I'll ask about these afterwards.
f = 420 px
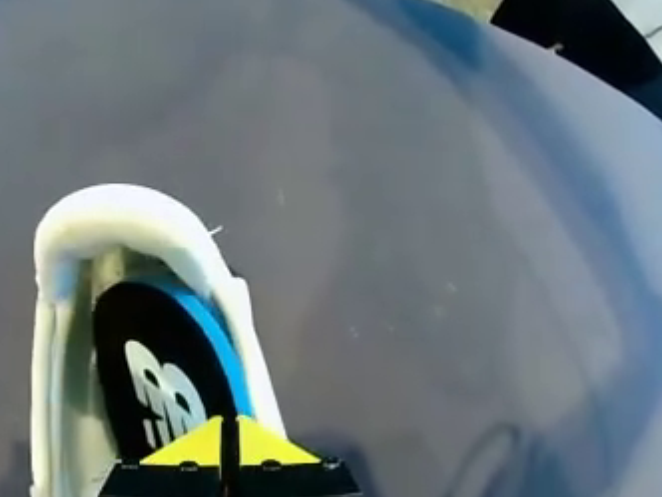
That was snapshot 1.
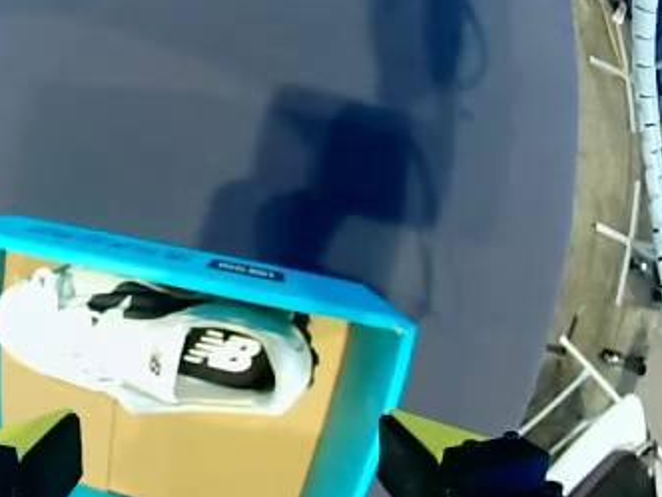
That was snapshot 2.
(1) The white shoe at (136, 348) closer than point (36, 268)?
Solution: Yep
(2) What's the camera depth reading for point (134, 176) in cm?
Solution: 35.5
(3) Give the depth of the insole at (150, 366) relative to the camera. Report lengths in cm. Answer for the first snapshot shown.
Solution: 11.0
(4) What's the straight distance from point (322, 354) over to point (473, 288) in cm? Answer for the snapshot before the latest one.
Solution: 11.1
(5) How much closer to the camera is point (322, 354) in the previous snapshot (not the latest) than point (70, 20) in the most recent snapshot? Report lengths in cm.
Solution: 12.0
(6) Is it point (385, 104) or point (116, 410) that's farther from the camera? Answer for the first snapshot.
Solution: point (385, 104)
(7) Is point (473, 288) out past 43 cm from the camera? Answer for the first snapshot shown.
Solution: Nope
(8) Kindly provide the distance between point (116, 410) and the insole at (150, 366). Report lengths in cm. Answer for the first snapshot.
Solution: 2.6
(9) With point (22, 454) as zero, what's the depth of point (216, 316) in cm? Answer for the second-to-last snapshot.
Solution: -4.0
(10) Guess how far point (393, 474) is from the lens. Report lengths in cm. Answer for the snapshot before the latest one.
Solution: 20.6
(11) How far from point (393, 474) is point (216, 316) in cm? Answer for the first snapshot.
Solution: 16.0
